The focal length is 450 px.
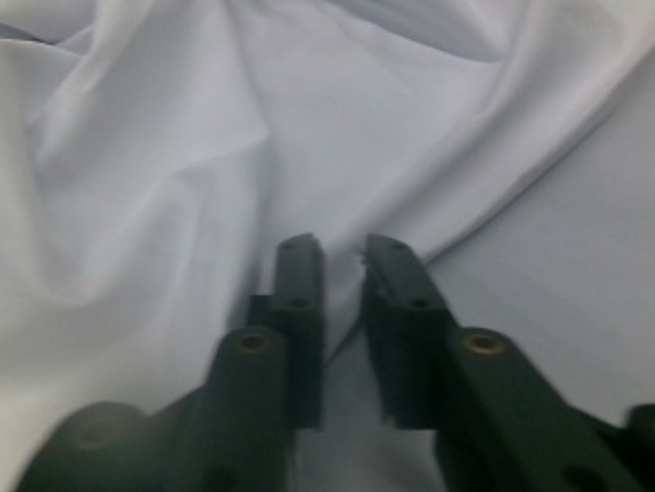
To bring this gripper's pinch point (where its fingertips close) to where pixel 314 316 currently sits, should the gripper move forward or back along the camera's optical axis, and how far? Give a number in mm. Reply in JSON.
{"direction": "back", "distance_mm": 39}

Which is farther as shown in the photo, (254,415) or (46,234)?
(46,234)

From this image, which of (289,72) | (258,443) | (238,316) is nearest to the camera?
(258,443)

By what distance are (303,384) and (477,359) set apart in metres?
0.026

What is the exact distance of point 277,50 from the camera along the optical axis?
0.150 metres

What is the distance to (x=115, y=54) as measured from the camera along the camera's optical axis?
0.138 metres

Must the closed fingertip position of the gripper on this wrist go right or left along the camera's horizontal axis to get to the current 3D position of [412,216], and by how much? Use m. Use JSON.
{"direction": "right", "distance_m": 0.018}

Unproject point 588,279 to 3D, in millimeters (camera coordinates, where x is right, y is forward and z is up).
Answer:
(67, 119, -9)

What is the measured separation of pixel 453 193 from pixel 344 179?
1.08 inches

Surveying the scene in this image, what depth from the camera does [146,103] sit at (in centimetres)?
13.5

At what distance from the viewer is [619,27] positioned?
0.510 ft

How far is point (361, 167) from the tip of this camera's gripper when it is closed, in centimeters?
3.1

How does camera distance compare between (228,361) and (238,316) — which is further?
(238,316)

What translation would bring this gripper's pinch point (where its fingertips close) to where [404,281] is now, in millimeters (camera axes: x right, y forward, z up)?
(12, -31, 2)

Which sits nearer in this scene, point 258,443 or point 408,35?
point 258,443

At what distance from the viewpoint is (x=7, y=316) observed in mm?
95

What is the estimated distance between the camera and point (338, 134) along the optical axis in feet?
0.425

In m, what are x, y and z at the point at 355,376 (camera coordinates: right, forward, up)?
(0.006, 0.091, -0.027)

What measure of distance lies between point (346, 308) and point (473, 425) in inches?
1.53

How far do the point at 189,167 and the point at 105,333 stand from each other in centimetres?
4.7

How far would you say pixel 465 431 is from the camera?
6.3cm

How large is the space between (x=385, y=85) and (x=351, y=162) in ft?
0.117

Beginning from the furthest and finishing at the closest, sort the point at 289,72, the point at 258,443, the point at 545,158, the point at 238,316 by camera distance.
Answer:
the point at 289,72, the point at 545,158, the point at 238,316, the point at 258,443

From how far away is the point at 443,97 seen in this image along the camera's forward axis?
13.5 centimetres

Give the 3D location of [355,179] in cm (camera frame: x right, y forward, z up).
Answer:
(0.7, 11.7, 1.7)

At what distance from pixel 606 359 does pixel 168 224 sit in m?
0.111

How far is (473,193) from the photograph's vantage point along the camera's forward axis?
4.26 inches
